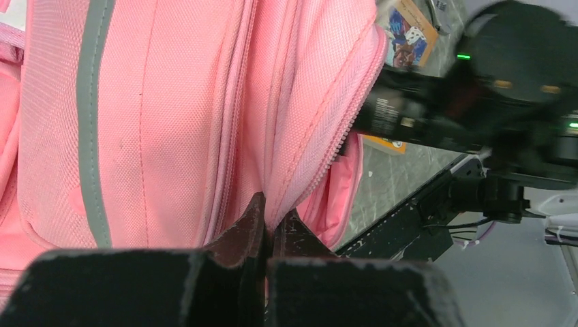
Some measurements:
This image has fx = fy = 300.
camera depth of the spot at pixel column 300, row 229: 3.7 in
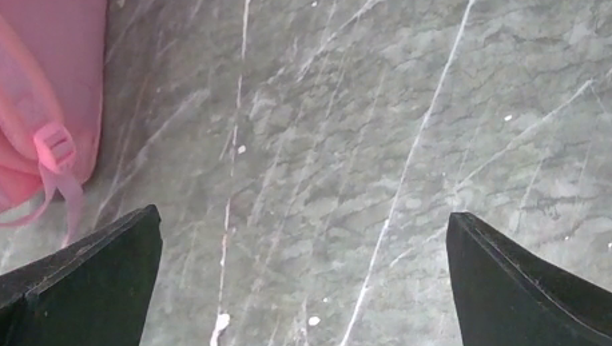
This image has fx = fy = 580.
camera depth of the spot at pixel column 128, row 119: 21.2 in
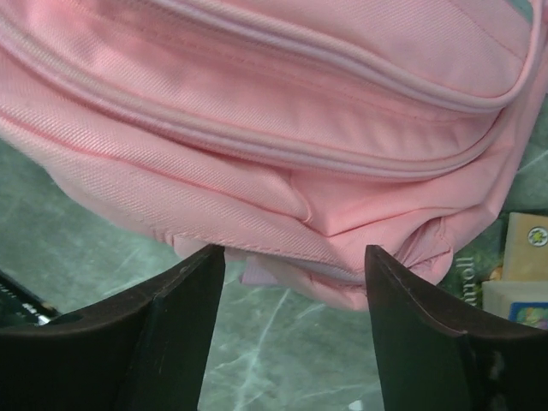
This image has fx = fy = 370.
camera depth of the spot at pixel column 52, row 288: 12.2 in
